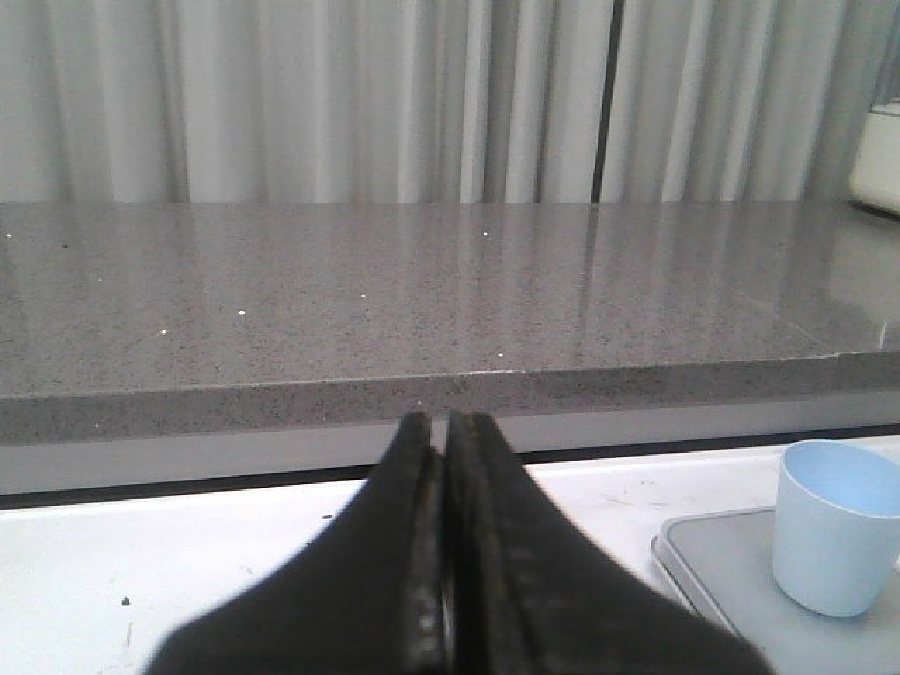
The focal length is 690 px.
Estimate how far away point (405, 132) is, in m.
1.09
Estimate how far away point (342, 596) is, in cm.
6.5
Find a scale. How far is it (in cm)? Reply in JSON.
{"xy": [705, 561], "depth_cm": 45.2}
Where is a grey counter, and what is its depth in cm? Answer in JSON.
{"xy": [423, 294], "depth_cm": 73.6}
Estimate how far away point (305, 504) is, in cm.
55.3
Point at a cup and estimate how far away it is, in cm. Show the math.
Pixel: (840, 526)
Edges: (830, 616), (844, 444)
Size in pixels = √((844 − 830)² + (616 − 444)²) = 173 px
Physical size ≈ 10.2 cm
Depth = focal length × physical size ÷ size in pixels = 690 × 10.2 ÷ 173 = 40.7 cm
